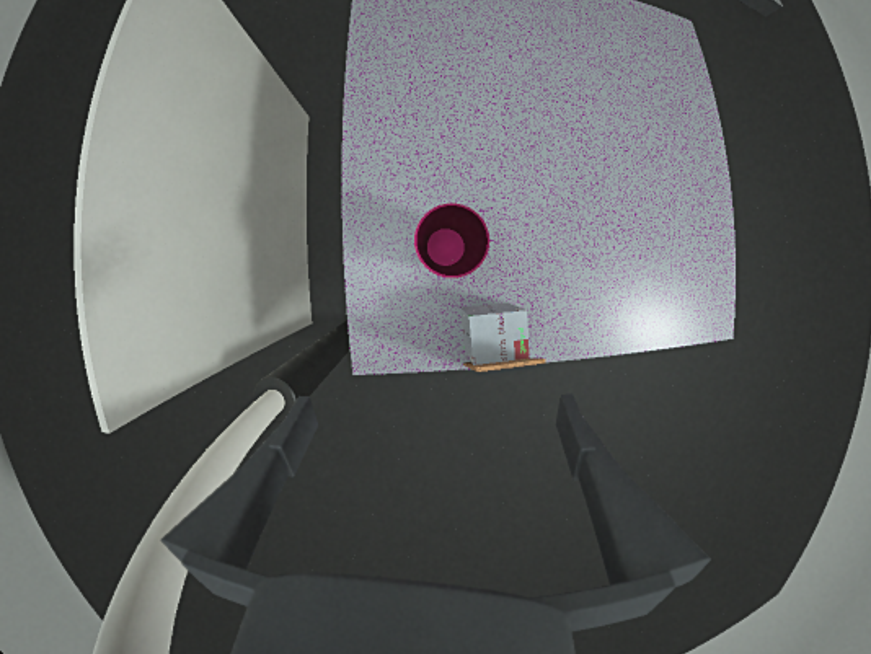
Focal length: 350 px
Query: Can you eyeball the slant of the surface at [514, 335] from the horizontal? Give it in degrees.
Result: 0°
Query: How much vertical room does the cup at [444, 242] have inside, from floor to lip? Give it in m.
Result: 0.139 m
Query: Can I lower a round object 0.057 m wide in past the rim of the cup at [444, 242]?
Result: yes
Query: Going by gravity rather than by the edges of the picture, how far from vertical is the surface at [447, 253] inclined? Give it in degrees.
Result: 89°
